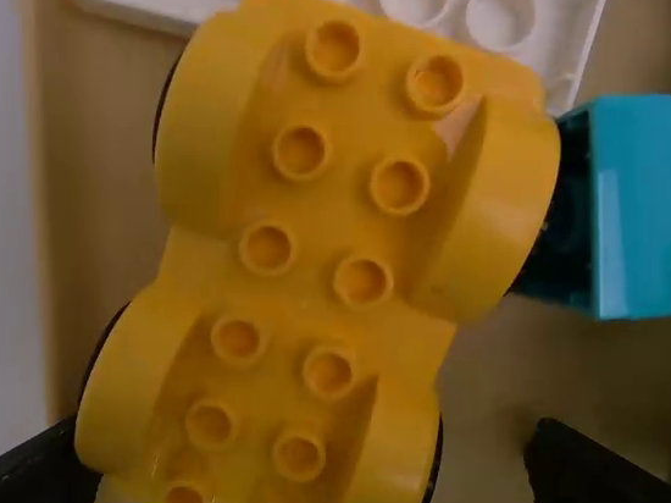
How much should the end effector move right or left, up or down, and forward or back to get to the white plate at (x=410, y=1)?
=> Right: 0.7 in, up: 3.1 in and forward: 1.2 in.
Is the teal block at (x=642, y=206) left or right of the robot hand?
=> Right.
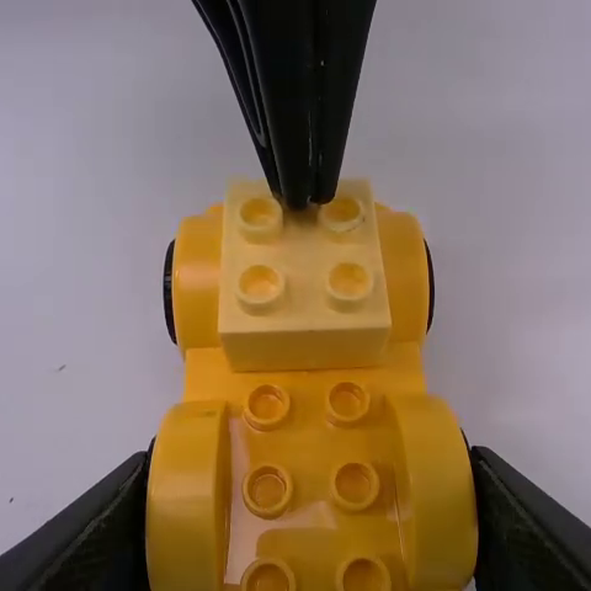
How much should the end effector move right or left, up or down, and forward or back to get to the block at (x=303, y=349)?
=> Left: 0.1 in, up: 0.9 in and forward: 0.4 in.
